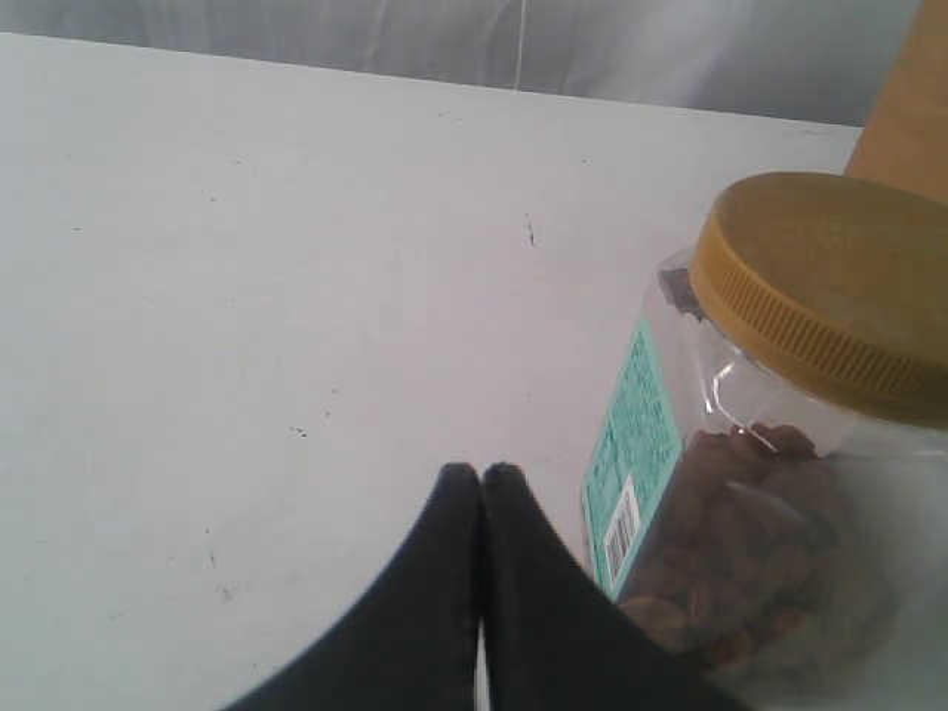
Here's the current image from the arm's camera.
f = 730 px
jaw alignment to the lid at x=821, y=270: Right 8 cm and up 2 cm.
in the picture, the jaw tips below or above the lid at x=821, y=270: Below.
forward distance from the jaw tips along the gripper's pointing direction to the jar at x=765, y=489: 6 cm.
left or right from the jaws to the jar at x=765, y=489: Right.
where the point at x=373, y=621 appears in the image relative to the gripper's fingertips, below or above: Below.
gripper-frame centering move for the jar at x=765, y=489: Right 7 cm and down 3 cm.
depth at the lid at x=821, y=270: 18 cm.
